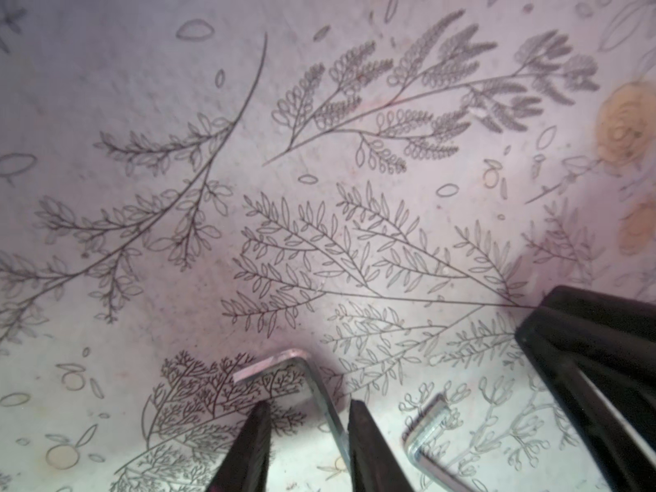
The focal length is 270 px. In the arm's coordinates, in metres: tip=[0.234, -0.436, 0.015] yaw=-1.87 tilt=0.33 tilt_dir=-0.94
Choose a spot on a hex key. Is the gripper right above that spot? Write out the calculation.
Hex key: pixel (269, 365)
Spot straight below the gripper: (305, 405)
Gap right in the picture ≈ -0.013 m
Gap up in the picture ≈ 0.017 m
Picture right, in the arm's axes = (cos(yaw), sin(yaw)) = (cos(-1.87), sin(-1.87)) = (-0.295, -0.956)
Picture up, in the arm's axes = (-sin(yaw), cos(yaw)) = (0.956, -0.295)
Move = gap right × picture right + gap up × picture up = -0.013 × (-0.295, -0.956) + 0.017 × (0.956, -0.295) = (0.020, 0.007) m
Goal = tip + move = (0.234, -0.436) + (0.020, 0.007) = (0.254, -0.429) m
Distance to move = √(0.020² + 0.007²) = 0.021 m
Lined up (within 0.02 m)? 0.021 ≥ 0.02, so no
